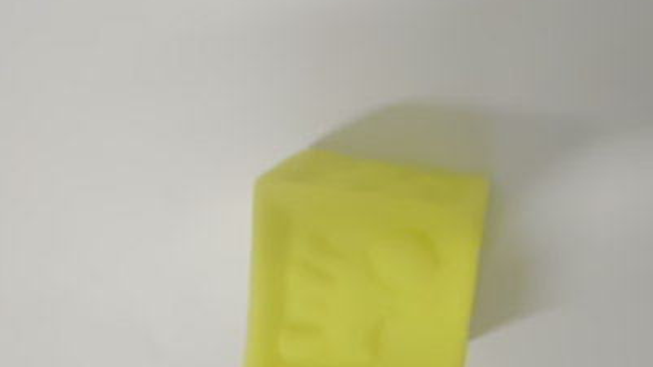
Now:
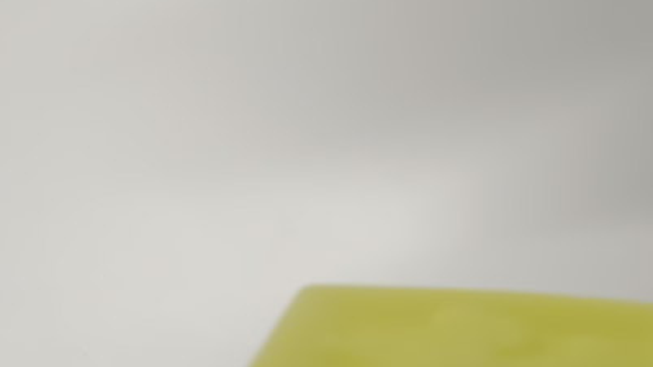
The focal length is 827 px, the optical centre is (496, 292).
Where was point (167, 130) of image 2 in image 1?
[64, 101]
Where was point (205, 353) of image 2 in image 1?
[90, 320]
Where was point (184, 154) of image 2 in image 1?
[79, 126]
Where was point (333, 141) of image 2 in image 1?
[223, 125]
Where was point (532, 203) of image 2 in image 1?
hidden
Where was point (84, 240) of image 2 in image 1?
out of view
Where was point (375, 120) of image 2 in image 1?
[265, 108]
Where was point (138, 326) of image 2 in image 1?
[26, 290]
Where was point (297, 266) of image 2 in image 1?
[183, 242]
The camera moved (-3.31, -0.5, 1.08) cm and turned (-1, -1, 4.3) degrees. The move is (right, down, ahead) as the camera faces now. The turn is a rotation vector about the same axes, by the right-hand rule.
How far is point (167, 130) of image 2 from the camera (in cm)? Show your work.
Match in image 1: (64, 101)
Lens distortion: small
Without the rotation = (64, 101) rotated by (1, 1, -4.3) degrees = (67, 120)
Disparity in x = 67 − 167 = -100 px
Pixels from centre = 67 − 496 = -429 px
Depth = (focal length × move right − pixels from centre × move ahead) ÷ disparity = (827 × (-3.31) − (-429) × 1.08) ÷ (-100) = (-2737.37 − (-463.32)) ÷ (-100) = -2274.05 ÷ (-100) = 22.7 cm
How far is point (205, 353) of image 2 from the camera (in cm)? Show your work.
Match in image 1: (90, 320)
Lens distortion: small
Without the rotation = (90, 320) rotated by (1, 1, -4.3) degrees = (111, 335)
Disparity in x = 111 − 205 = -94 px
Pixels from centre = 111 − 496 = -385 px
Depth = (focal length × move right − pixels from centre × move ahead) ÷ disparity = (827 × (-3.31) − (-385) × 1.08) ÷ (-94) = (-2737.37 − (-415.8)) ÷ (-94) = -2321.57 ÷ (-94) = 24.7 cm
